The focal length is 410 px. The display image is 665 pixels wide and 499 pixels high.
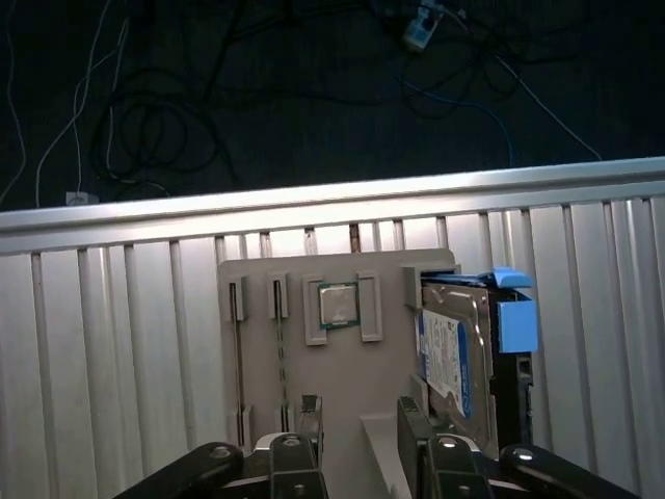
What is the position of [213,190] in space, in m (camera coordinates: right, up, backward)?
(-0.338, 0.183, -1.167)

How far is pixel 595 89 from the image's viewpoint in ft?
4.008

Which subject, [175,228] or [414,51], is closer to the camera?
[175,228]

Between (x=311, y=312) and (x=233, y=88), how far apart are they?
3.316 ft

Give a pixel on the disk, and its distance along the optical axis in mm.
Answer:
(456, 349), 258 mm

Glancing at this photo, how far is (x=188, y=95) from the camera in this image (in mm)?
1167

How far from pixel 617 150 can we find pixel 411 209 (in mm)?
1185

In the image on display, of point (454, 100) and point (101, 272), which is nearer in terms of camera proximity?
point (101, 272)

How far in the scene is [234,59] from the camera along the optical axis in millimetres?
1170

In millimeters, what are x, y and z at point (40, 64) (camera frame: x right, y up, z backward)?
(-841, 547, -1169)

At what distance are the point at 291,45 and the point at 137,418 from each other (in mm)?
1111

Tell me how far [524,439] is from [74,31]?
1477 mm

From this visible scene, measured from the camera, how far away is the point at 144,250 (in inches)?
14.06

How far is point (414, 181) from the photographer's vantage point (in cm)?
37.0

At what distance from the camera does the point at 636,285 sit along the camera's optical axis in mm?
377

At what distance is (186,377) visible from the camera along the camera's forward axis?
14.01 inches

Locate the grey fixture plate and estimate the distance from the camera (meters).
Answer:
[260, 365], 0.351 meters

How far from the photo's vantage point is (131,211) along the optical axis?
356 mm

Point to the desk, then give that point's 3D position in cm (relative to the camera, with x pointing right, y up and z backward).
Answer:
(103, 353), at (-19.8, -8.5, -35.3)

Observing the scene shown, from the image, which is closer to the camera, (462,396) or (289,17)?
(462,396)
